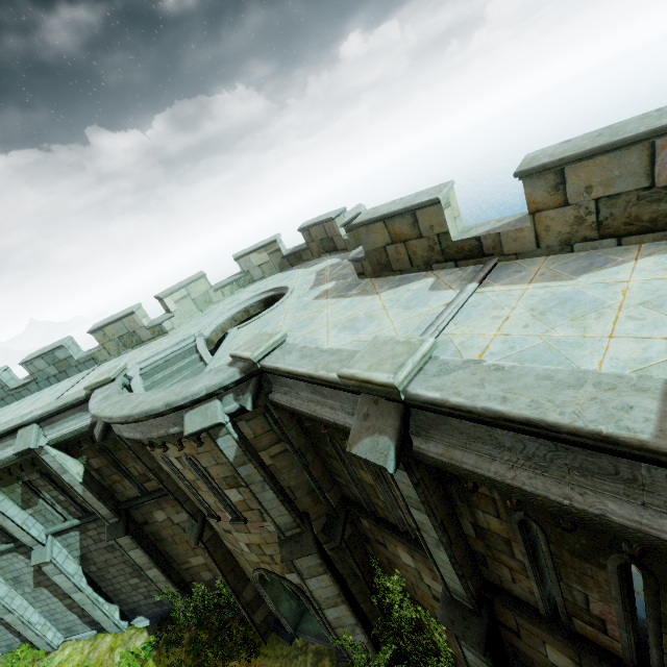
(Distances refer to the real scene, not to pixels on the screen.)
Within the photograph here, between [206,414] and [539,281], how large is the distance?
20.9 ft

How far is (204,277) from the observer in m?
14.7

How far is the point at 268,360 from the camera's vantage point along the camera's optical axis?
6332 millimetres

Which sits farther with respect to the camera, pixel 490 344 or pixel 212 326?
pixel 212 326

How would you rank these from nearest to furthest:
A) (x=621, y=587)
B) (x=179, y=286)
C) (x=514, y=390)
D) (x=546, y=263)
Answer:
1. (x=514, y=390)
2. (x=621, y=587)
3. (x=546, y=263)
4. (x=179, y=286)

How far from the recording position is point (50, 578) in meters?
13.2

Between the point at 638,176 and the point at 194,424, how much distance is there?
8.16m

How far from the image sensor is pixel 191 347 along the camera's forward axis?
1115 cm

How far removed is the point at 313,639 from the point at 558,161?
14.8 meters

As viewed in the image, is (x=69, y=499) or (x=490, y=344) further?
(x=69, y=499)

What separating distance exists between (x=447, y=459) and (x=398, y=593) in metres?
7.19

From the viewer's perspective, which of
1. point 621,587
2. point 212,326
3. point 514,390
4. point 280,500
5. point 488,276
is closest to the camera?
point 514,390

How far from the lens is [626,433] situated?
2.36 metres

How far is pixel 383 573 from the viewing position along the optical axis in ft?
30.2

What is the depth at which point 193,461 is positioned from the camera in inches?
324

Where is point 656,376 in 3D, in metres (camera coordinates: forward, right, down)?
(2.64, 2.56, 0.34)

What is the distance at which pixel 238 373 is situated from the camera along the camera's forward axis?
21.6 ft

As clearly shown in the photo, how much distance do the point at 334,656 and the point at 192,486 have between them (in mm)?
7711

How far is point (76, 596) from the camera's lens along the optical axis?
13.6 meters

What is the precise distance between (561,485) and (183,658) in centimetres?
1639

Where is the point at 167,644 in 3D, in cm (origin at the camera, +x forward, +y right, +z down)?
(1313, -655, 1225)

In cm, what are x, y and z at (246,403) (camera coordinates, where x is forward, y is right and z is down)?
(673, -176, 142)

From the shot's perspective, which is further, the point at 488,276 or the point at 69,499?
the point at 69,499
